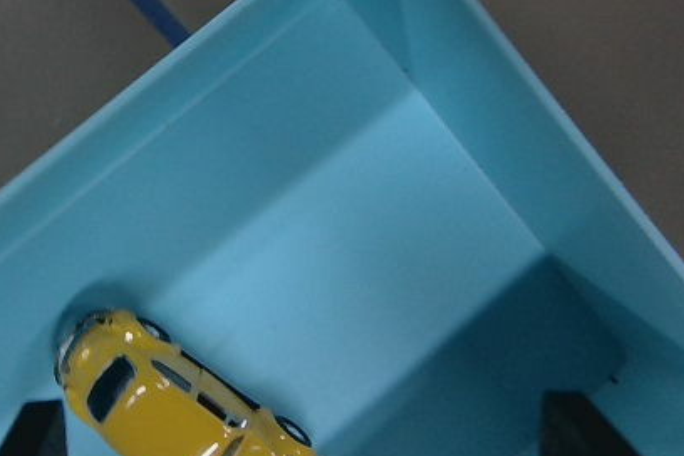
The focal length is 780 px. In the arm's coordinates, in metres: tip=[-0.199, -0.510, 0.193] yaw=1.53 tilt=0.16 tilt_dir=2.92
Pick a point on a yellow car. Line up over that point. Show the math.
Yellow car: pixel (190, 430)
Where the gripper would land: (256, 287)
Gap right in the picture ≈ -0.030 m
Gap up in the picture ≈ -0.051 m
Picture right, in the arm's axes = (cos(yaw), sin(yaw)) = (cos(1.53), sin(1.53)) = (0.041, 0.999)
Picture up, in the arm's axes = (-sin(yaw), cos(yaw)) = (-0.999, 0.041)
Move = gap right × picture right + gap up × picture up = -0.030 × (0.041, 0.999) + (-0.051) × (-0.999, 0.041) = (0.050, -0.032) m
New position = tip + move = (-0.199, -0.510) + (0.050, -0.032) = (-0.149, -0.542) m
Length of the move = √(0.050² + (-0.032)²) = 0.059 m
Lined up to begin with (within 0.02 m)? 0.059 ≥ 0.02, so no
